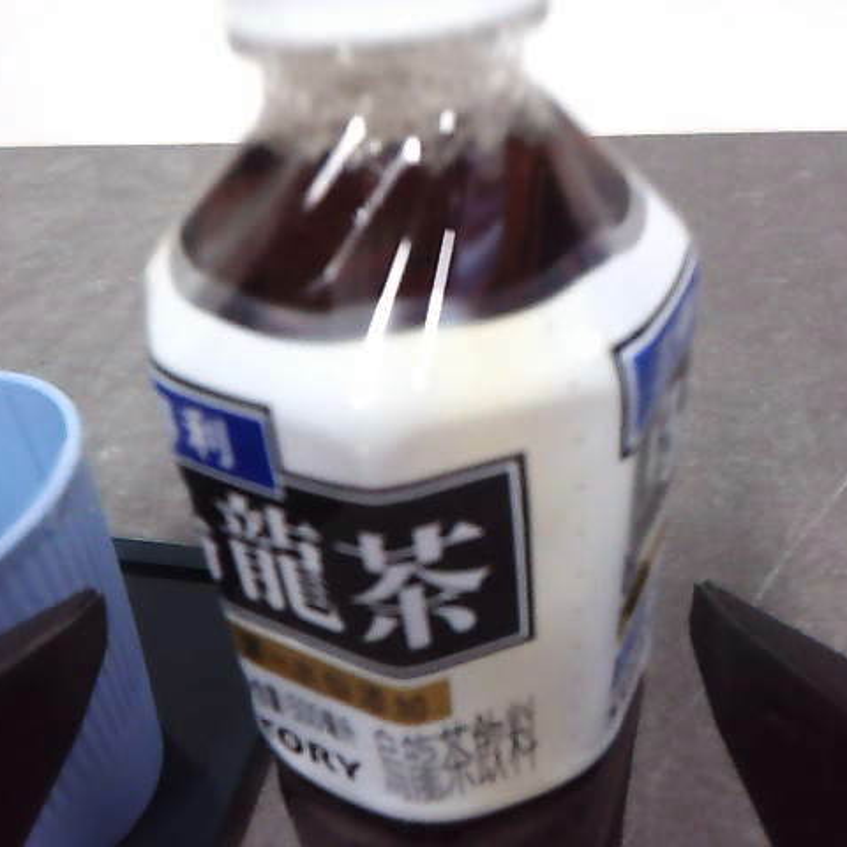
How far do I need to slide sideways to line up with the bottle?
right by 0.2 cm
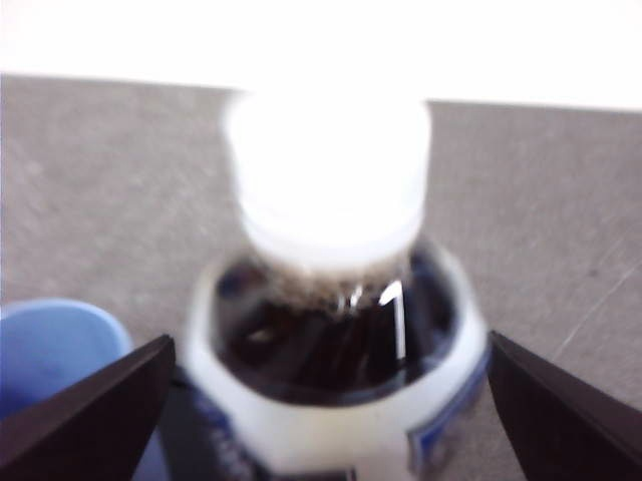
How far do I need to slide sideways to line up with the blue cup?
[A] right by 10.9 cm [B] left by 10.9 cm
B
